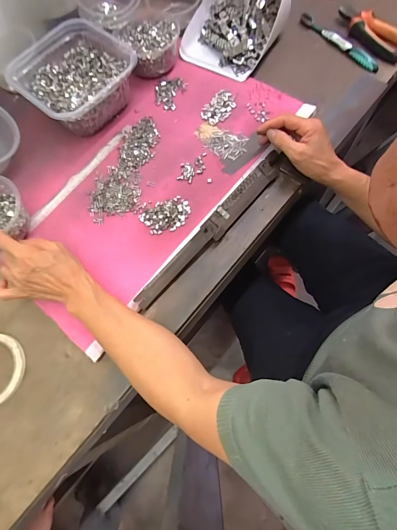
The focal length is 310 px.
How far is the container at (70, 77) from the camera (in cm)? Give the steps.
Edges: (36, 41), (123, 108)
Real size across the view ≈ 18.6 cm
Size in pixels = sqrt((123 - 36)^2 + (108 - 41)^2) = 110 px
Distance from the camera = focal length * real size / size in pixels = 310 * 18.6 / 110 = 52.4 cm
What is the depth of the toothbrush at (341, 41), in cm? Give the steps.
Edges: (301, 14), (378, 70)
Real size across the view ≈ 17.4 cm
Size in pixels = sqrt((378 - 301)^2 + (70 - 14)^2) = 95 px
Distance from the camera = focal length * real size / size in pixels = 310 * 17.4 / 95 = 56.8 cm
